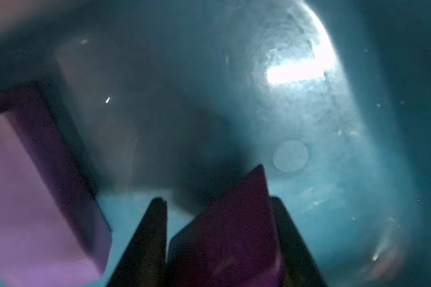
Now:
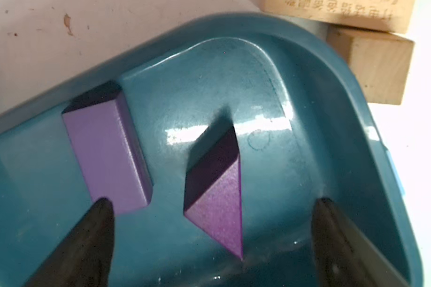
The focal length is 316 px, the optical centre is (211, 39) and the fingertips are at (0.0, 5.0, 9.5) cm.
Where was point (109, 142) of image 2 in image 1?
[10, 185]
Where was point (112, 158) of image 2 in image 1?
[21, 213]
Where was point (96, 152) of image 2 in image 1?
out of view
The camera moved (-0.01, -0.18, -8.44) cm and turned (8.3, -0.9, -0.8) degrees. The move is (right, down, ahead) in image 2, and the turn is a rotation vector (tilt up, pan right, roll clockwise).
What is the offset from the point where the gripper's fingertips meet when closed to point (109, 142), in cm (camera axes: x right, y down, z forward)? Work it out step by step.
In image 1: (10, 185)
Lens distortion: small
Without the rotation = (10, 185) rotated by (-8.3, 0.9, 0.8) degrees = (-2, 240)
Disparity in x = -2 − 109 = -111 px
Pixels from centre = -2 − 211 = -213 px
Depth = (focal length × move right − pixels from centre × move ahead) ÷ disparity = (316 × (-0.01) − (-213) × (-8.44)) ÷ (-111) = (-3.16 − 1797.72) ÷ (-111) = -1800.88 ÷ (-111) = 16.2 cm
Right of the camera ≈ -5.3 cm
Down from the camera ≈ 5.0 cm
From the fingertips = (right, down, depth) − fingertips = (-5.3, 5.0, 16.2) − (0.0, 5.0, 9.5) = (-5.3, 0.0, 6.7) cm
Between the fingers? no
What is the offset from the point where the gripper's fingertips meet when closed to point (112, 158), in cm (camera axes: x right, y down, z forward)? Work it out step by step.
In image 1: (21, 213)
Lens distortion: small
Without the rotation = (21, 213) rotated by (-8.3, 0.9, 0.8) degrees = (7, 273)
Disparity in y = 273 − 158 = 115 px
Pixels from centre = 273 − 39 = 234 px
Depth = (focal length × move down − pixels from centre × move ahead) ÷ disparity = (316 × (-0.18) − 234 × (-8.44)) ÷ 115 = (-56.88 − (-1974.96)) ÷ 115 = 1918.08 ÷ 115 = 16.7 cm
Right of the camera ≈ -5.2 cm
Down from the camera ≈ 5.9 cm
From the fingertips = (right, down, depth) − fingertips = (-5.2, 5.9, 16.7) − (0.0, 5.0, 9.5) = (-5.2, 0.9, 7.2) cm
Between the fingers? no
